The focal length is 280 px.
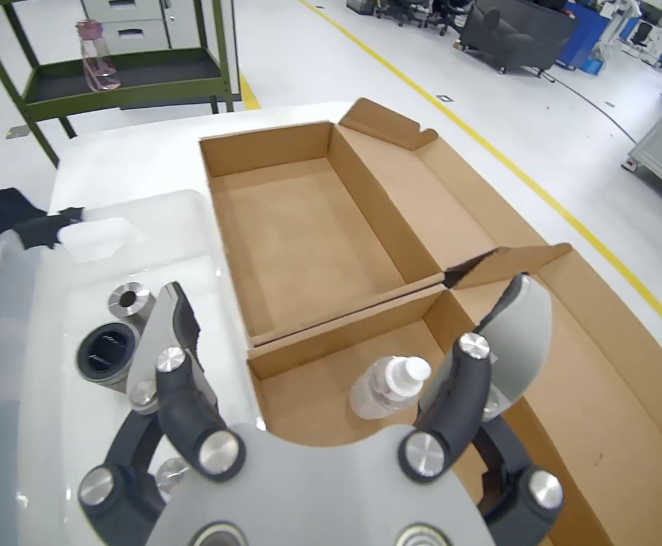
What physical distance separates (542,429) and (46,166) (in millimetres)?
1931

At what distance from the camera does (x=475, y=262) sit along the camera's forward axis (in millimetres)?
284

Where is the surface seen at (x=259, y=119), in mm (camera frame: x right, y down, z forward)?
(-147, -313, 540)

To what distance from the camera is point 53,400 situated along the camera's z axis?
10.15 inches

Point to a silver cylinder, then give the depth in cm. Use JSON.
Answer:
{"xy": [126, 297], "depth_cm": 27.2}

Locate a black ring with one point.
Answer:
[106,348]

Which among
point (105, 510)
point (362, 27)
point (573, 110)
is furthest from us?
point (362, 27)

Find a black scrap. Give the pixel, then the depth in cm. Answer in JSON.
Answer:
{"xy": [38, 229], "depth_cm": 24.1}

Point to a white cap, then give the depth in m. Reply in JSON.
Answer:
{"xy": [415, 371], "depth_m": 0.167}

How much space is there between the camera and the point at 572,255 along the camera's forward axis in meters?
0.37

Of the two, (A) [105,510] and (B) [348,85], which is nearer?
(A) [105,510]

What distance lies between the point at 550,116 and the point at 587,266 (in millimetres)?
2579

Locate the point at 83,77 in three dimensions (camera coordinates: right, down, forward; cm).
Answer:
(-89.5, -70.4, 89.9)

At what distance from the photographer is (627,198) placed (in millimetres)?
1572

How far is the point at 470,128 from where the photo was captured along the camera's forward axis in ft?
5.83

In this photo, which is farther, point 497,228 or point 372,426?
point 497,228

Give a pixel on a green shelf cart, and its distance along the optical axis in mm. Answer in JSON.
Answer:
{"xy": [109, 70], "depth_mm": 870}

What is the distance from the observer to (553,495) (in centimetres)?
6.2

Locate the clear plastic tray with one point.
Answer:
[92, 243]

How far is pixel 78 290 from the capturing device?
1.030ft

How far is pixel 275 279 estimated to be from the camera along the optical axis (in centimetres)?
34.8

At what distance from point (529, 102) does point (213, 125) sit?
9.169 feet

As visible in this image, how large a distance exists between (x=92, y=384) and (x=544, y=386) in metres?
0.44
